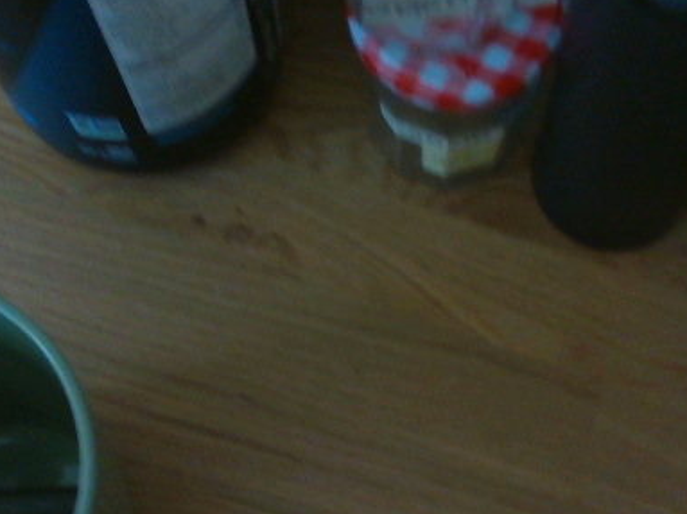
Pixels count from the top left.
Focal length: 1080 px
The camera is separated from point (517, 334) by 457 mm.
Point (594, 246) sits 471 mm from the camera.
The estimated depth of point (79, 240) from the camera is 474 mm.
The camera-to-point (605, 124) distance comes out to 394 mm.
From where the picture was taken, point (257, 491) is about 437 mm away.
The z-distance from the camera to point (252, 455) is 442 mm.
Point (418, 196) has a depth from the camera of 480 mm.
